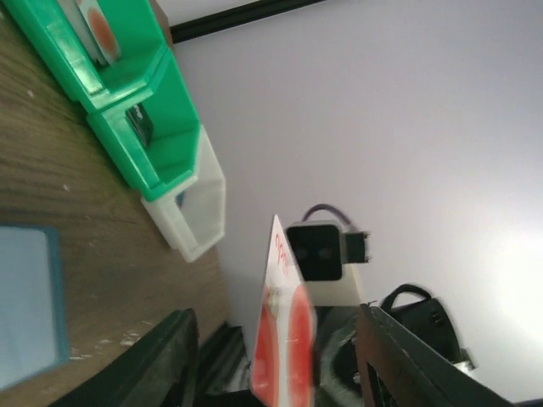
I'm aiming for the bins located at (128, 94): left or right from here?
To reach the bins located at (128, 94), the hand has to go left.
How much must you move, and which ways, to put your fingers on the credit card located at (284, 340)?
To bring the fingertips to the credit card located at (284, 340), the gripper must move 0.3 centimetres right, 2.0 centimetres down and 1.4 centimetres forward.
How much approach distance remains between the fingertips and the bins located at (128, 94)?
The remaining forward travel before the fingers are even with the bins located at (128, 94) is 28.3 centimetres.
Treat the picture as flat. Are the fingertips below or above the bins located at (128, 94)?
The fingertips appear below the bins located at (128, 94) in the picture.
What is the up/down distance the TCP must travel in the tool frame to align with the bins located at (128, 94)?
On the wrist cam picture, the bins located at (128, 94) is away from where the fingers aim, vertically, by 3.3 centimetres up.
